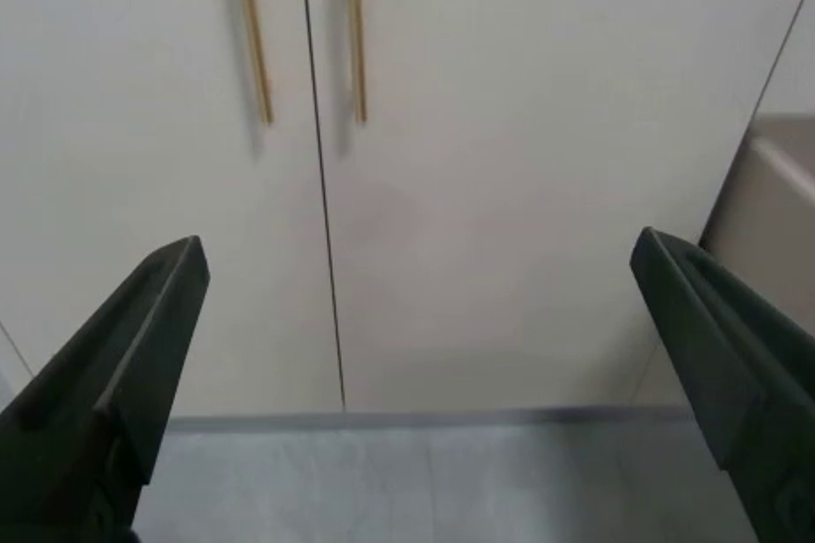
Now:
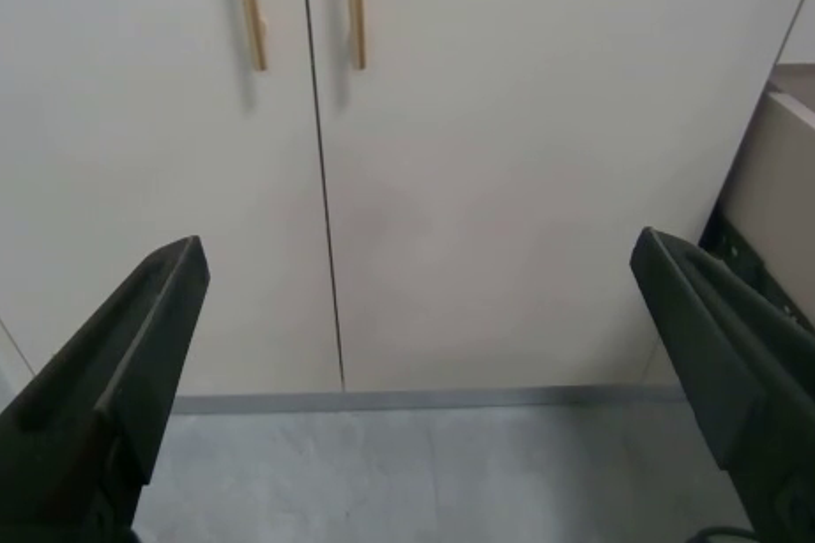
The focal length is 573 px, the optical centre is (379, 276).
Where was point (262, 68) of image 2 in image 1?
[268, 119]
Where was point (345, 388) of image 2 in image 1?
[346, 407]
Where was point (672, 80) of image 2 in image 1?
[659, 128]
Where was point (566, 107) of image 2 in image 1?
[558, 152]
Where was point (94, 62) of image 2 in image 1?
[108, 113]
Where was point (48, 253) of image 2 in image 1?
[61, 286]
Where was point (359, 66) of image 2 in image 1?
[361, 117]
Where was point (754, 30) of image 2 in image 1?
[735, 83]
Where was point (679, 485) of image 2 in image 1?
[669, 503]
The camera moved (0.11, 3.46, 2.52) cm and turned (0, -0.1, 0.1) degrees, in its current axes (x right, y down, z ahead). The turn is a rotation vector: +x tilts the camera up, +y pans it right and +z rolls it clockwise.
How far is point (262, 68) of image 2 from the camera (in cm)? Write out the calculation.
Same point in image 1: (268, 119)
Lens distortion: small
Without the rotation = (268, 119) rotated by (0, 0.1, -0.1) degrees = (269, 119)
Shift in y = 119 - 68 = 51 px
Pixels from centre = 119 - 276 = -157 px
Depth = (focal length * move down - pixels from centre * move ahead) / shift = (573 * 3.46 - (-157) * 2.52) / 51 = (1982.58 - (-395.64)) / 51 = 2378.22 / 51 = 46.6 cm
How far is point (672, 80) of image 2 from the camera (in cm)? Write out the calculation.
Same point in image 1: (659, 128)
Lens distortion: small
Without the rotation = (659, 128) rotated by (0, 0.1, -0.1) degrees = (660, 127)
Shift in y = 127 - 80 = 47 px
Pixels from centre = 127 - 276 = -149 px
Depth = (focal length * move down - pixels from centre * move ahead) / shift = (573 * 3.46 - (-149) * 2.52) / 47 = (1982.58 - (-375.48)) / 47 = 2358.06 / 47 = 50.2 cm
